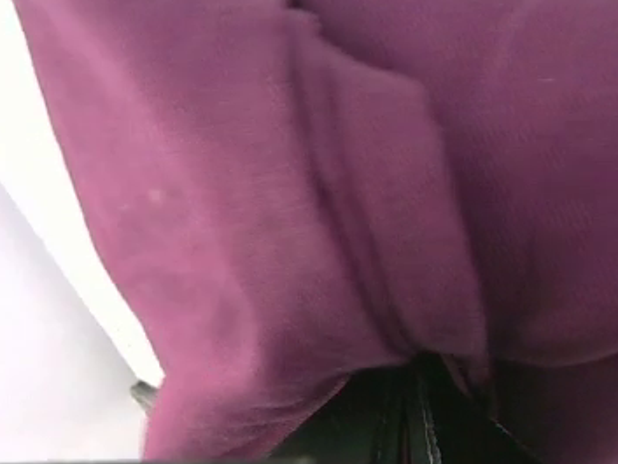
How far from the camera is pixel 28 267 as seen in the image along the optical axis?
30.31 inches

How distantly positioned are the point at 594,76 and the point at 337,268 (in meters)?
0.050

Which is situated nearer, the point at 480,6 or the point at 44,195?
the point at 480,6

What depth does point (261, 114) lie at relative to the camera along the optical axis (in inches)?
4.15

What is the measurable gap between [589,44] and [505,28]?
14mm

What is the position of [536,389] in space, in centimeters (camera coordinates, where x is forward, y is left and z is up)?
(12.0, -4.1, -2.9)

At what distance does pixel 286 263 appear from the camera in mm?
104

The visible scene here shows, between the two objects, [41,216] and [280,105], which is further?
[41,216]

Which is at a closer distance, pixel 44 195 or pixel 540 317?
pixel 540 317

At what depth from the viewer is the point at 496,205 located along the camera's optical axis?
105 mm

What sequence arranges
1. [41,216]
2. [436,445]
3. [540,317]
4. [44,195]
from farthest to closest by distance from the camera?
[41,216] > [44,195] > [540,317] > [436,445]

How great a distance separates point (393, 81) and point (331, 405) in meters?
0.051

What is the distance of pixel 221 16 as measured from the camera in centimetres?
11.2

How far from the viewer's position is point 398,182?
0.100m

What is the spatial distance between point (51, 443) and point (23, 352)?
0.109 meters

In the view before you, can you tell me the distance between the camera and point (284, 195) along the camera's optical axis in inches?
4.06

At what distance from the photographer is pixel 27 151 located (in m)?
0.544

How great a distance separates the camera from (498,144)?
4.19 inches

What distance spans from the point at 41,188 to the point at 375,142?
526mm

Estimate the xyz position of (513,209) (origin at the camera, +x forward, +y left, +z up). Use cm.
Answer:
(10.5, -3.2, 0.4)

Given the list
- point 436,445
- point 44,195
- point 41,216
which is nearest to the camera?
point 436,445

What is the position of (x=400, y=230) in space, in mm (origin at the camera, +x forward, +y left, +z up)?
(99, -13, 0)
